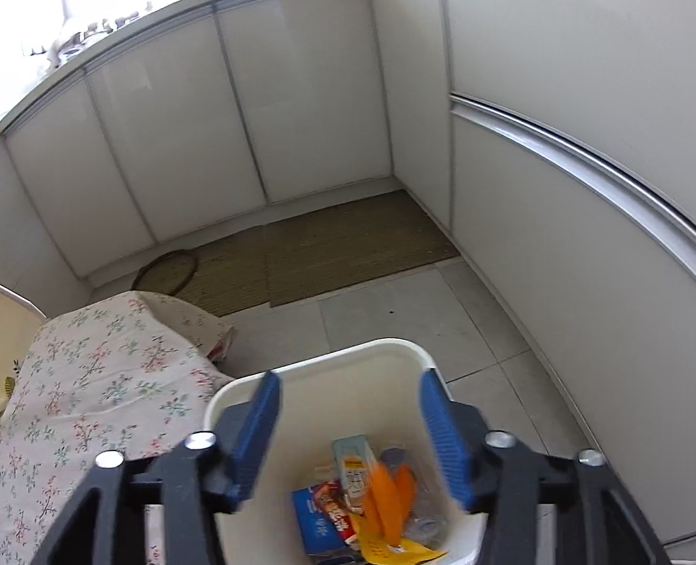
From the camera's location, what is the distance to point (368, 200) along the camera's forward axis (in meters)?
1.05

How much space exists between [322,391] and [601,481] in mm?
293

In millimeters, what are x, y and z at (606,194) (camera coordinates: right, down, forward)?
(266, -95, 249)

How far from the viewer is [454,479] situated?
70 mm

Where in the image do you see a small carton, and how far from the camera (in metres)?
(352,463), 0.362 metres

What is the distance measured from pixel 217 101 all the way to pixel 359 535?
0.95 metres

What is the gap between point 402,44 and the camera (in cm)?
58.7

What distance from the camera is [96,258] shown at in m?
0.90

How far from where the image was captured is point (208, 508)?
54 millimetres

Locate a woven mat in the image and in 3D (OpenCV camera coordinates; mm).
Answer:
[336,244], at (-32, -105, 894)

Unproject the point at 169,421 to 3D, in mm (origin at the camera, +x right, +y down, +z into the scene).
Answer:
(-185, 140, 276)

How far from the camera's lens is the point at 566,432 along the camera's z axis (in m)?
0.41

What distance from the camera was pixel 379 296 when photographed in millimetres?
729

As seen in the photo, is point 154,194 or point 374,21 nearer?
point 374,21

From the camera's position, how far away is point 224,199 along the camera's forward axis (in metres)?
0.92

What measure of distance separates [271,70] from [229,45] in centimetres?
14.1

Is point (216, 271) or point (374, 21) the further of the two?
point (216, 271)

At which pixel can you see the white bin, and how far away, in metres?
(357, 360), 0.311 metres

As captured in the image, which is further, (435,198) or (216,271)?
(216,271)

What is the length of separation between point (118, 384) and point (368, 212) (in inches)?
32.68
